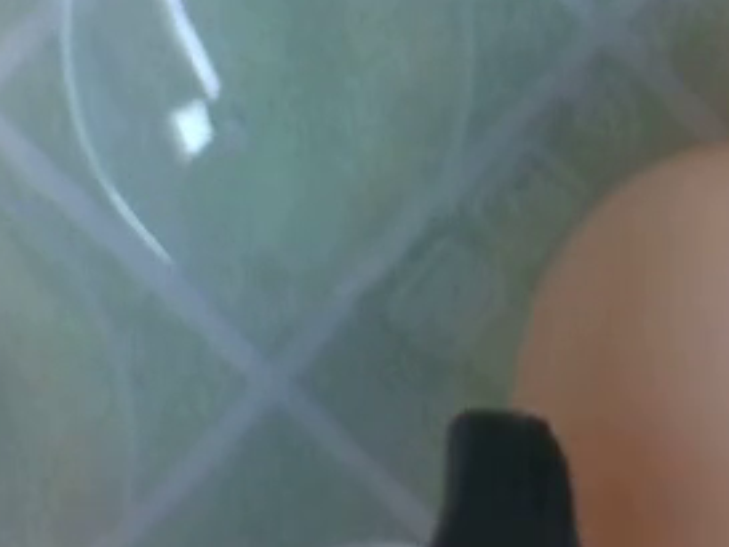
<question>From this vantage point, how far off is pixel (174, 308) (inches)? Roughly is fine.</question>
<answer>around 6 inches</answer>
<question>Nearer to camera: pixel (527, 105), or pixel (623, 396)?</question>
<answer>pixel (623, 396)</answer>
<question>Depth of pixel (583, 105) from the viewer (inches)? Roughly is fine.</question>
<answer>around 6 inches</answer>
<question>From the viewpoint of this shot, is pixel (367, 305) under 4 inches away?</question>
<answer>no</answer>
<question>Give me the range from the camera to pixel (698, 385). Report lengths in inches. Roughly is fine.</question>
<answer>around 5 inches</answer>
